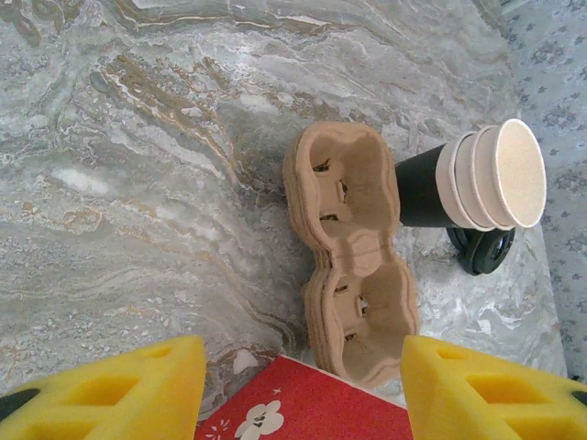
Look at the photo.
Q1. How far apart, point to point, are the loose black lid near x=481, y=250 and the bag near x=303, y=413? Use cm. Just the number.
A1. 32

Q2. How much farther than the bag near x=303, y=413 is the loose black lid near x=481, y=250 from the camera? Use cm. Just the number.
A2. 21

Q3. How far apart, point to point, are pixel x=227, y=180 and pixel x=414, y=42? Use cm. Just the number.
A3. 33

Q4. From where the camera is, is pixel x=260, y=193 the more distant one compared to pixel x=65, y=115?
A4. yes

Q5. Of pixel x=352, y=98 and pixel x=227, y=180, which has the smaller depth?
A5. pixel x=227, y=180

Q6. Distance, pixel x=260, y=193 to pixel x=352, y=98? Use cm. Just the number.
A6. 16

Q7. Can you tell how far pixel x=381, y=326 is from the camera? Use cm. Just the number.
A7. 33

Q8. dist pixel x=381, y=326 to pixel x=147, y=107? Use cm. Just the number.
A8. 27

